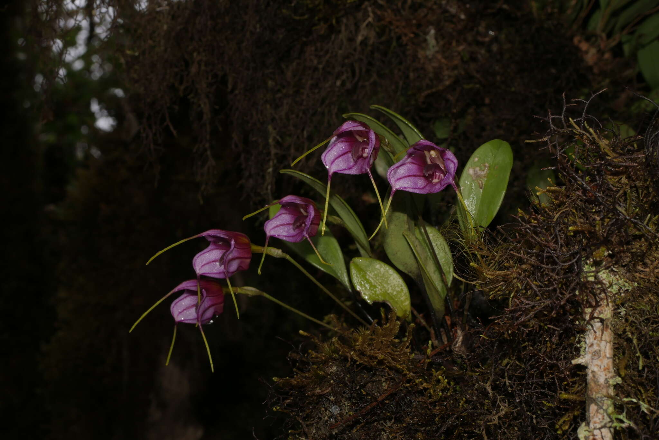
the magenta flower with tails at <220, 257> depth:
20.2 centimeters
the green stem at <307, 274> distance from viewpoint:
20.9 centimeters
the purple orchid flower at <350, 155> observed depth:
18.9 centimeters
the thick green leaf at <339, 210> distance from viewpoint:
21.6 centimeters
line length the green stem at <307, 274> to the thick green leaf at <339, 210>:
2.9 centimeters
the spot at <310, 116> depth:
29.0 centimeters
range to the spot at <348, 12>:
28.6 centimeters
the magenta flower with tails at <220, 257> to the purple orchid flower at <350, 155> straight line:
6.3 centimeters
